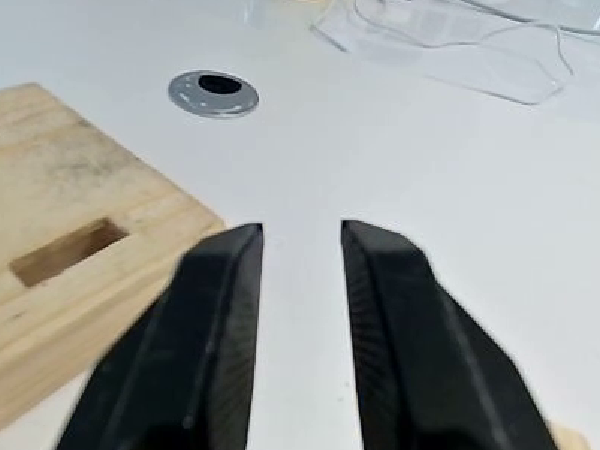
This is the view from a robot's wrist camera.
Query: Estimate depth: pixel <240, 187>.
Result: 233 millimeters
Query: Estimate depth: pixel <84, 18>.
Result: 346 millimeters
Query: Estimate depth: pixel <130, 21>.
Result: 359 millimeters
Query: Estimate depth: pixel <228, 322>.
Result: 67 millimeters
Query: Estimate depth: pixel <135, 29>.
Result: 351 millimeters
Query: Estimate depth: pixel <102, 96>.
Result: 271 millimeters
